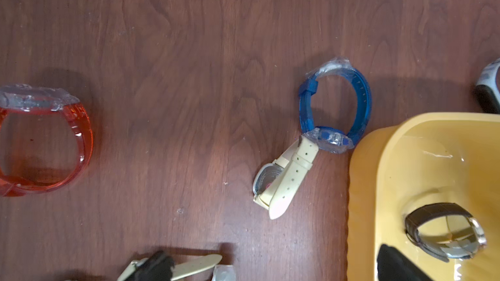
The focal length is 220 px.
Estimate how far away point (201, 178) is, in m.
0.197
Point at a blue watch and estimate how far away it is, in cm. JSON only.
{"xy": [330, 138], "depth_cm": 18.4}
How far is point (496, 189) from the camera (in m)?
0.214
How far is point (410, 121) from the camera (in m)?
0.164
